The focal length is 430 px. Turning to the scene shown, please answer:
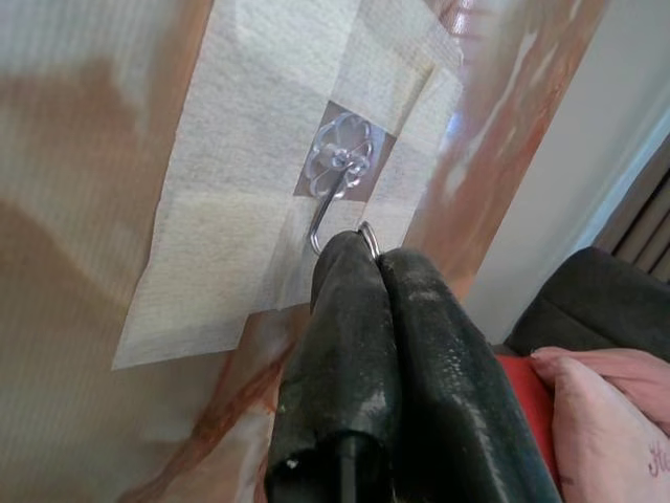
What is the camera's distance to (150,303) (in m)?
0.09

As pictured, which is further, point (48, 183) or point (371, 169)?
point (371, 169)

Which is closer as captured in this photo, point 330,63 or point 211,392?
point 330,63

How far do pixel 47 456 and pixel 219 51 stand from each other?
0.293 feet

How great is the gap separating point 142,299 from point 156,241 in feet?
0.04

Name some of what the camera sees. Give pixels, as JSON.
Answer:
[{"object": "thin metal key ring", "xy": [369, 231]}]

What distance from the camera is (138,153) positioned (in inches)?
2.89

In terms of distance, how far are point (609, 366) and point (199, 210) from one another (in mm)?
950

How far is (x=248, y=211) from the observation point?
9.8cm

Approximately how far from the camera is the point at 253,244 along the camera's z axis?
0.10 m

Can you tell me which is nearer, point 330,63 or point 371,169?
point 330,63

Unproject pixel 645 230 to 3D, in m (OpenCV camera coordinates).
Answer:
(0.867, -0.035, 1.155)

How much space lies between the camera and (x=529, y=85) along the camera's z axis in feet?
0.68

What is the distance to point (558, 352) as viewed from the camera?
0.84 meters

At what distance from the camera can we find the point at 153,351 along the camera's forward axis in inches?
3.78

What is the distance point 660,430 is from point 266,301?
95.0 centimetres

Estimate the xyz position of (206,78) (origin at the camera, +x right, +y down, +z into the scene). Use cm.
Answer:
(-2.3, -3.0, 7.6)

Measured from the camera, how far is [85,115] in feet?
0.21
